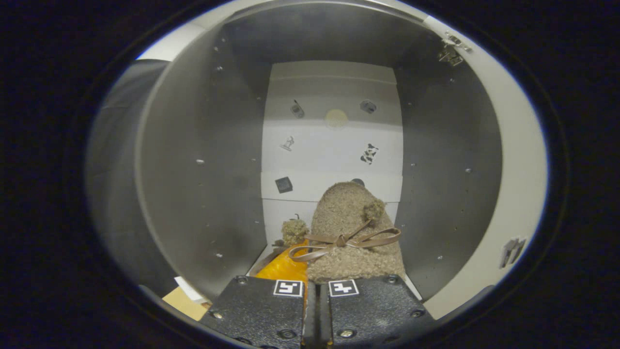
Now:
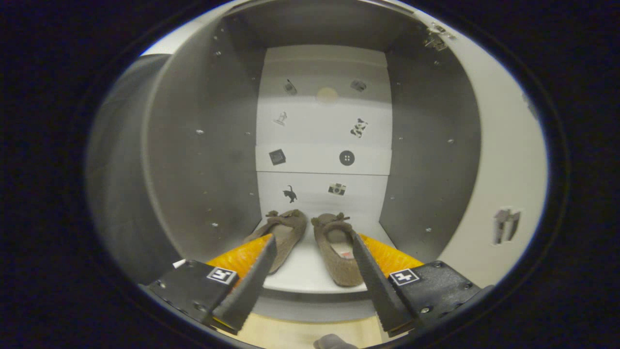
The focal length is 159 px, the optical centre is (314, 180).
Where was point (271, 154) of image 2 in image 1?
[277, 181]
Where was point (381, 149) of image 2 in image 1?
[392, 175]
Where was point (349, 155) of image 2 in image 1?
[359, 183]
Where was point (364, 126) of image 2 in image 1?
[374, 152]
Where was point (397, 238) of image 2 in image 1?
[409, 264]
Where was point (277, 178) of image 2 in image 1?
[283, 206]
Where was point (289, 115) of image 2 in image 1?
[296, 139]
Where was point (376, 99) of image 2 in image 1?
[386, 121]
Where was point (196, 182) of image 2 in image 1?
[197, 216]
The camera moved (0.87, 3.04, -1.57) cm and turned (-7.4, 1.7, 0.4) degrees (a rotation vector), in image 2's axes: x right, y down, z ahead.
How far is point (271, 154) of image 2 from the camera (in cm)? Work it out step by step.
Match in image 1: (277, 181)
Lens distortion: small
With the camera's turn undone = (277, 181) rotated by (7.4, -1.7, -0.4) degrees = (272, 161)
Parallax in y = 161 - 154 = 7 px, too small to triangulate
Depth by eye ≈ 37.9 cm
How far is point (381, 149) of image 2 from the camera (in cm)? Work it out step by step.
Match in image 1: (392, 175)
Lens distortion: too large to triangulate
Depth by eye ≈ 36.9 cm
